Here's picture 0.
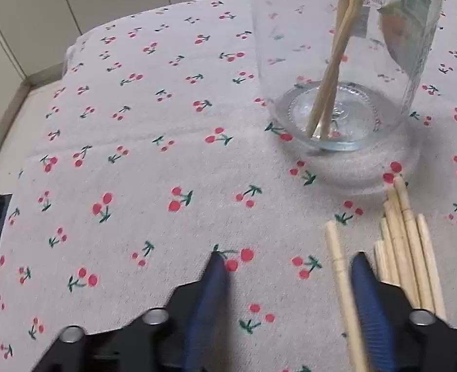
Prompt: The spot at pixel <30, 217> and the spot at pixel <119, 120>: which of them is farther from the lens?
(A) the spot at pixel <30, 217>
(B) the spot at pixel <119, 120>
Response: B

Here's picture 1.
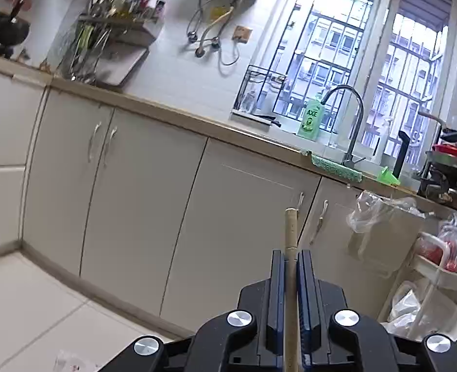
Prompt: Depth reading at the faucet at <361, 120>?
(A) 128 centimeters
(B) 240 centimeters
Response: A

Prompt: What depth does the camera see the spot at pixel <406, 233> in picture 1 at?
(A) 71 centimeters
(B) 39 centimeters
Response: A

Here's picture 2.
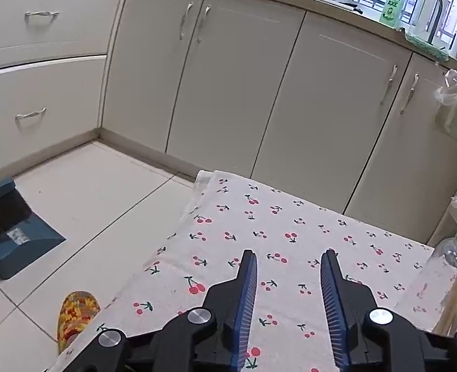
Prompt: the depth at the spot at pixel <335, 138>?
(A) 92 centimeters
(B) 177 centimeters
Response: A

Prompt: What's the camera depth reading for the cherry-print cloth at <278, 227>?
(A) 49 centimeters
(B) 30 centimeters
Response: B

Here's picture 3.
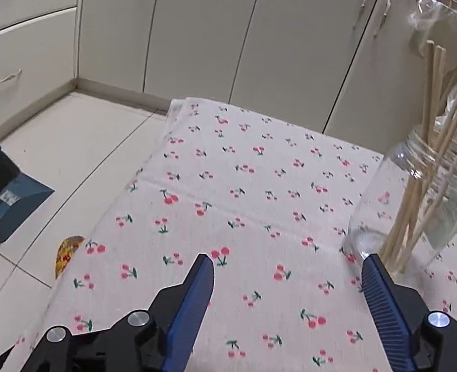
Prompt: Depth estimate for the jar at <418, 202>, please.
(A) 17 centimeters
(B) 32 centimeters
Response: A

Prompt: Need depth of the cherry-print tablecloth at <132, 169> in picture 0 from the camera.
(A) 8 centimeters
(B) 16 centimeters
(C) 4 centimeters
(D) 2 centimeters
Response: B

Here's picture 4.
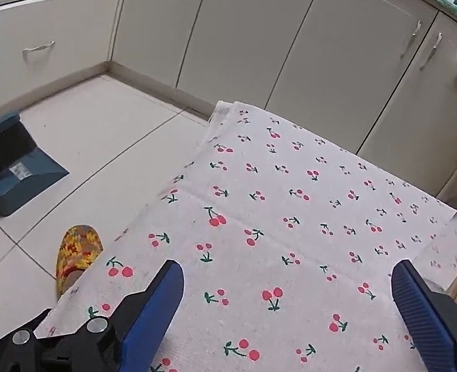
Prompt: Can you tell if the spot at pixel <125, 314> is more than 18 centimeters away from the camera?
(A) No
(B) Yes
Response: A

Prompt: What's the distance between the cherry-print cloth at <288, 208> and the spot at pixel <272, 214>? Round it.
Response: 2 centimeters

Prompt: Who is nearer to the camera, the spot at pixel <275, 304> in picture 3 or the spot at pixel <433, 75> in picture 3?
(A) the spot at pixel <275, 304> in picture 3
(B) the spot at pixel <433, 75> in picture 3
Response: B

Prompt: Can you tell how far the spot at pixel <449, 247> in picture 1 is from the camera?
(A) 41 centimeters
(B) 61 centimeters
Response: B

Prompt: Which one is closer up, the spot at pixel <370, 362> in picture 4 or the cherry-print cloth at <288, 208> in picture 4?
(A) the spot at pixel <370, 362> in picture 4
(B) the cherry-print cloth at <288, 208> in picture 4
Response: A

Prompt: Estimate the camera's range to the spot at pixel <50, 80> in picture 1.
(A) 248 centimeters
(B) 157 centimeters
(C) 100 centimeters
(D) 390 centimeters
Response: C

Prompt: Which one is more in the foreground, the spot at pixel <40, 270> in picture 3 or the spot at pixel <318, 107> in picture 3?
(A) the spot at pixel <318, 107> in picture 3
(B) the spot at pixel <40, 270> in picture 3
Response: B

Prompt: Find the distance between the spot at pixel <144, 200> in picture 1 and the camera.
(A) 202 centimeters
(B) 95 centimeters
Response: B

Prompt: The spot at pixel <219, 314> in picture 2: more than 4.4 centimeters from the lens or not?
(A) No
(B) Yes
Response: B

